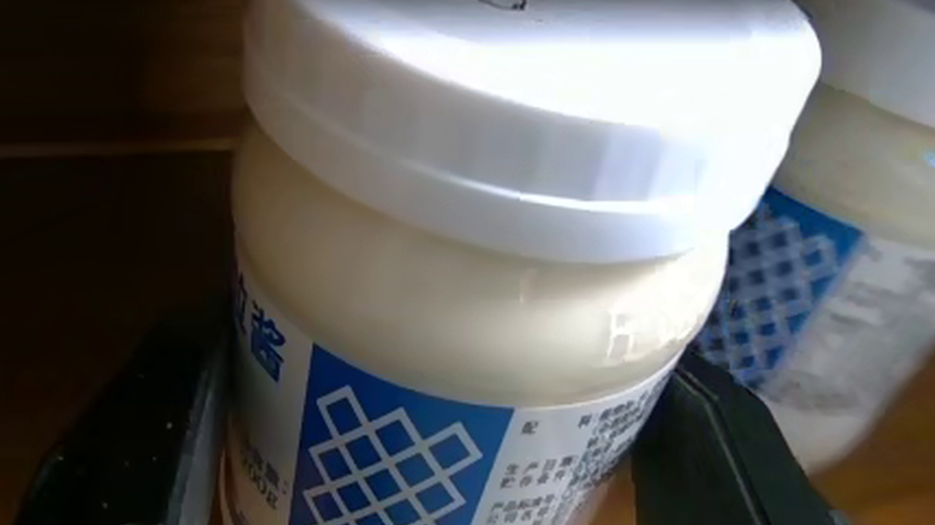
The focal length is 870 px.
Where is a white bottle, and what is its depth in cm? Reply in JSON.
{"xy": [523, 95], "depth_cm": 6.0}
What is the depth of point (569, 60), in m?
0.07
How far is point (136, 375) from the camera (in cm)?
8.6
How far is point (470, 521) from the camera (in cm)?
8.8
